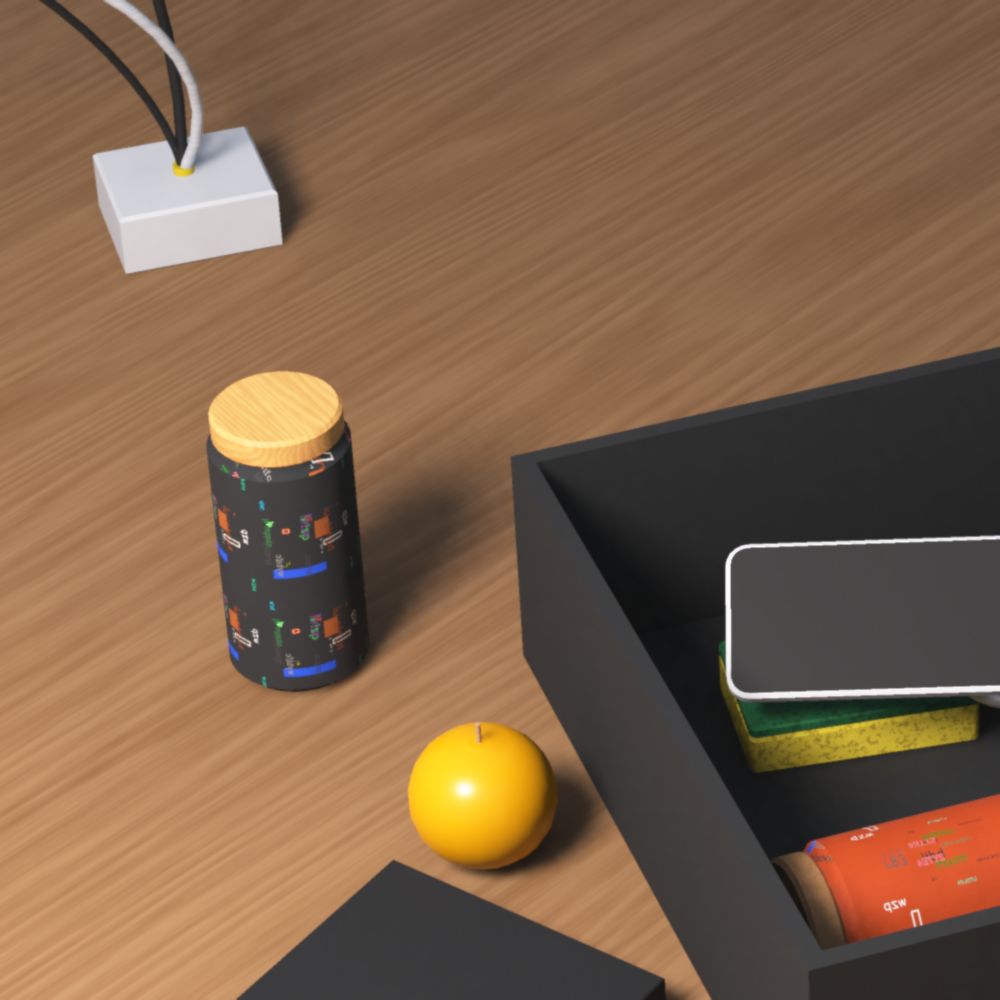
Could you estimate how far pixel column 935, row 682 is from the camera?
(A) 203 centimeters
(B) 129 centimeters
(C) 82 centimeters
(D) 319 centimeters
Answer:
A
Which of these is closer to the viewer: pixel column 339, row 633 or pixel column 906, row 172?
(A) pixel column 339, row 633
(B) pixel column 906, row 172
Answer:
A
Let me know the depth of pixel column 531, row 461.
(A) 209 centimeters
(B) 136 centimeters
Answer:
A
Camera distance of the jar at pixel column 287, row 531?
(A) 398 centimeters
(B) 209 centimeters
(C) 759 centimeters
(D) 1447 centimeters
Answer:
B
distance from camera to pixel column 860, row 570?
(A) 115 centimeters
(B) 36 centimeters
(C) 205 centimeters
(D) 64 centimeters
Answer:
C
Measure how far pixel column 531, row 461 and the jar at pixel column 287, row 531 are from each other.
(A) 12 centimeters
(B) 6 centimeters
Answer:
A
